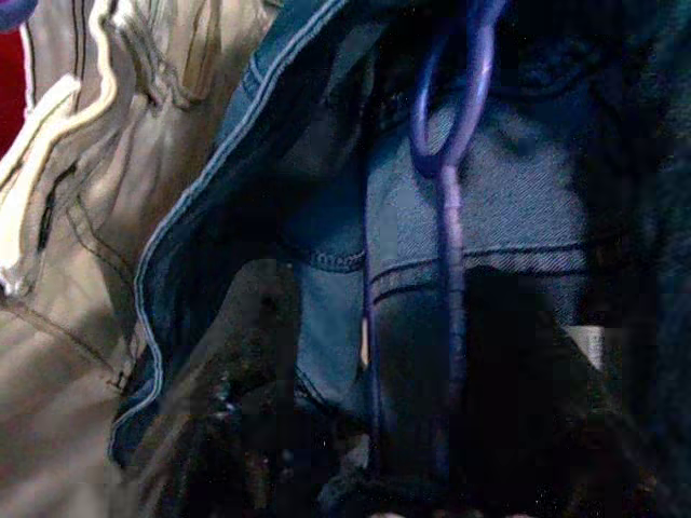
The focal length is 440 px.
### Which sits closer to the camera, pixel (553, 147) or pixel (487, 305), in this frame?
[a] pixel (553, 147)
[b] pixel (487, 305)
b

### How far is pixel (452, 315) from where the picture was taken?
[a] 4.2 cm
[b] 8.7 cm
b

### how far away is pixel (540, 353) from the camera in this shot
[a] 12.5 cm
[b] 7.0 cm
[c] 3.9 cm
b

### Estimate how far from the lens pixel (216, 357) is.
[a] 6.5 cm
[b] 13.7 cm
[c] 1.5 cm
[d] 3.1 cm
a

